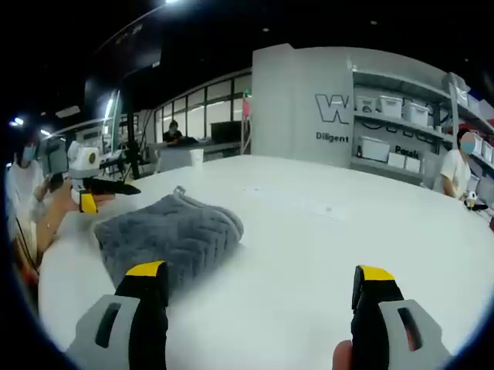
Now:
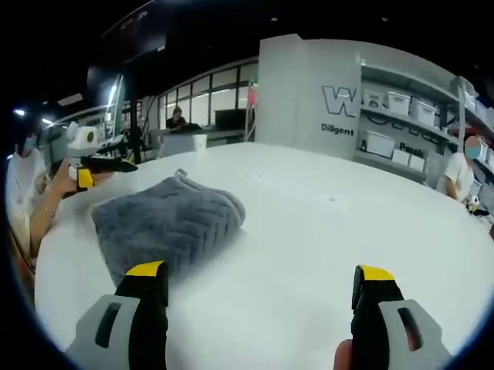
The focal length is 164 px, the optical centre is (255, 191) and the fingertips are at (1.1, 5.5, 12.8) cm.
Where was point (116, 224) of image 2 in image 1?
[119, 240]
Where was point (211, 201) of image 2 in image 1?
[210, 218]
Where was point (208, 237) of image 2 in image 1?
[209, 252]
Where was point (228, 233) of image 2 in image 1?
[228, 248]
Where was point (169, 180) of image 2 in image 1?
[168, 198]
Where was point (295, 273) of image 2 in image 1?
[293, 283]
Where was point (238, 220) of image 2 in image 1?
[237, 235]
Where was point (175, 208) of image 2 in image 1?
[176, 226]
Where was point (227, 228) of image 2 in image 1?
[226, 243]
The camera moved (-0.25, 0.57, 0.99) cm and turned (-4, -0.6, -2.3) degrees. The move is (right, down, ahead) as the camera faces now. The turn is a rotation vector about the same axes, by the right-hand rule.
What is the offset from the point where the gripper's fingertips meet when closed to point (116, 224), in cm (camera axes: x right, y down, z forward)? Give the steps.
In image 1: (119, 240)
Lens distortion: too large to triangulate
Estimated depth ≈ 14.8 cm
Right of the camera ≈ -17.5 cm
Down from the camera ≈ 4.1 cm
Offset = (right, down, depth) − fingertips = (-17.5, 4.1, 14.8) − (1.1, 5.5, 12.8) = (-18.6, -1.4, 2.0) cm
If I closed now, would that point be between the fingertips? no
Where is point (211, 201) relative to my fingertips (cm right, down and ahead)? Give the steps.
In image 1: (210, 218)
Lens distortion: small
Without the rotation = (210, 218) rotated by (4, 0.6, 2.3) degrees = (211, 205)
Parallax in y = 205 − 201 = 4 px, too small to triangulate
Estimated depth ≈ 18.8 cm
Right of the camera ≈ -5.2 cm
Down from the camera ≈ 1.1 cm
Offset = (right, down, depth) − fingertips = (-5.2, 1.1, 18.8) − (1.1, 5.5, 12.8) = (-6.3, -4.4, 6.0) cm
If I closed now, would that point be between the fingertips? no
